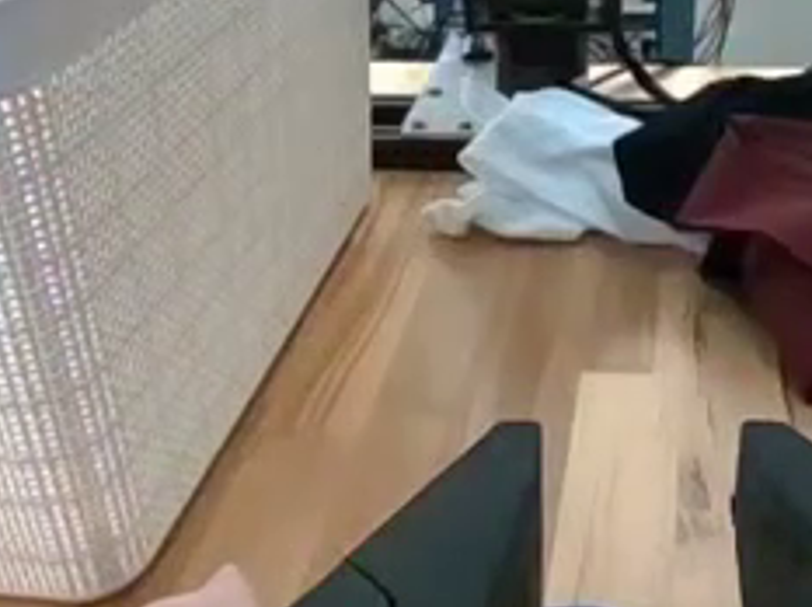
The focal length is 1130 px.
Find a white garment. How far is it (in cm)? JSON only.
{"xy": [545, 197], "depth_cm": 60.9}
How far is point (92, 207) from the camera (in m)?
0.334
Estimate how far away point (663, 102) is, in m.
0.689
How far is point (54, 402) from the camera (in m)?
0.340
